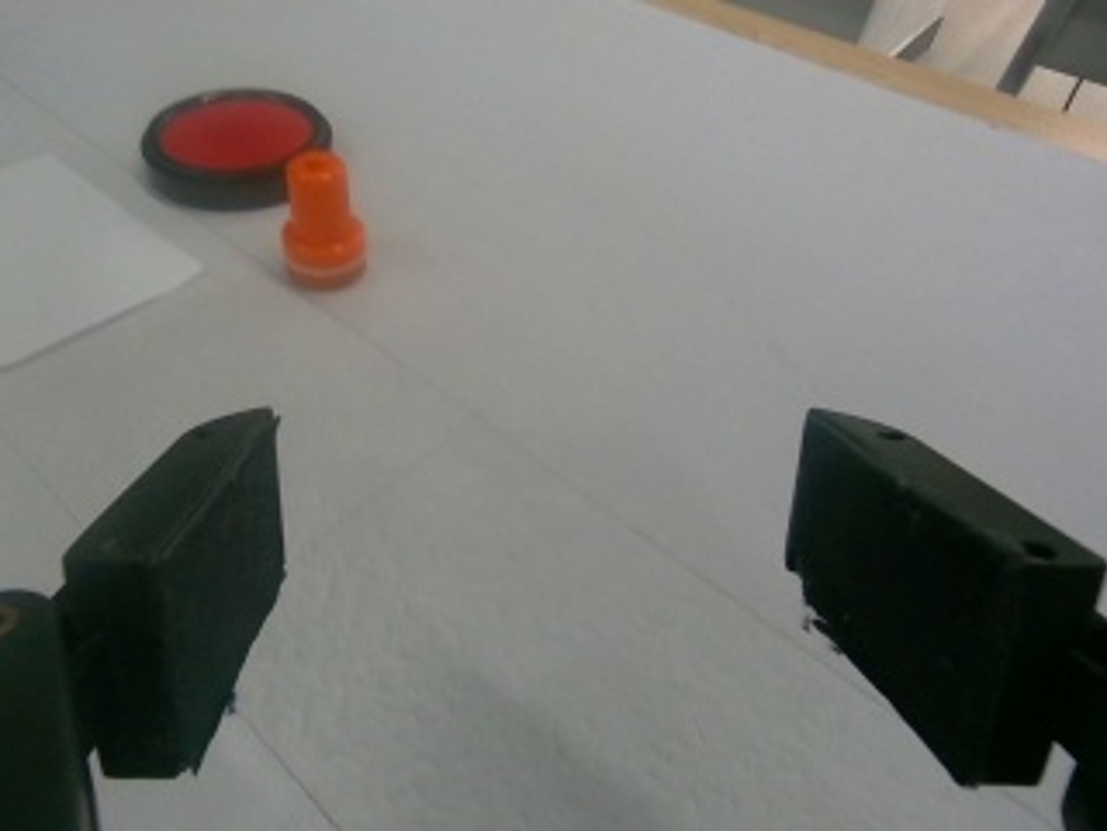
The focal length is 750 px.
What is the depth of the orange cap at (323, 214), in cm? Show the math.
True size: about 4.0 cm
Opposite edges: (323, 150), (323, 285)
Apparent size = 285 - 150 = 135 px
Depth = focal length * true size / apparent size = 750 * 4.0 / 135 = 22.2 cm
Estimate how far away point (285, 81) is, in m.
0.34
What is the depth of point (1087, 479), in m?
0.20
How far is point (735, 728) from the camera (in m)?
0.15
